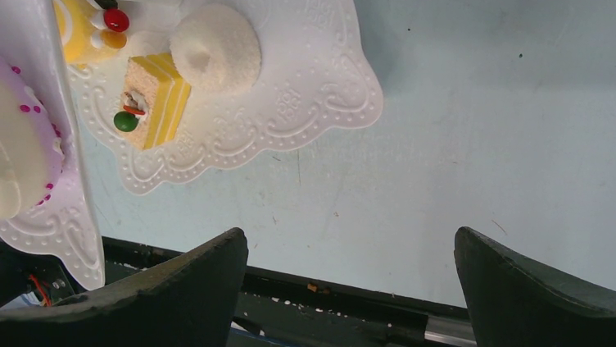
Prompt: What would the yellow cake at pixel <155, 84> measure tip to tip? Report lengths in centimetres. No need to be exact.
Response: 7

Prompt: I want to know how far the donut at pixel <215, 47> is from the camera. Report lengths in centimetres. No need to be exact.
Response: 21

